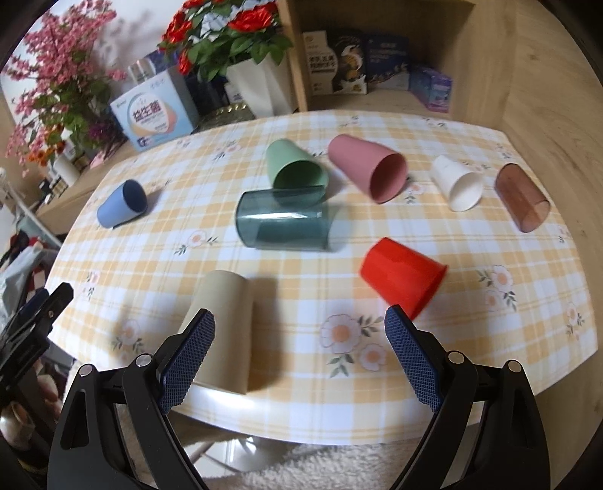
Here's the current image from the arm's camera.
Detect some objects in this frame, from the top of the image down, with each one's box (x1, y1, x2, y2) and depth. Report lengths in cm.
- white flower vase: [226, 54, 294, 118], 43.9 cm
- purple box: [410, 66, 452, 113], 43.5 cm
- light blue box: [110, 66, 199, 152], 53.1 cm
- pink cup: [328, 135, 408, 204], 30.3 cm
- green cup: [266, 139, 329, 189], 30.6 cm
- white cup: [430, 155, 483, 212], 26.1 cm
- blue cup: [97, 179, 147, 228], 35.1 cm
- dark teal transparent cup: [235, 186, 330, 251], 22.3 cm
- red cup: [360, 237, 448, 320], 17.5 cm
- beige cup: [179, 270, 253, 394], 19.4 cm

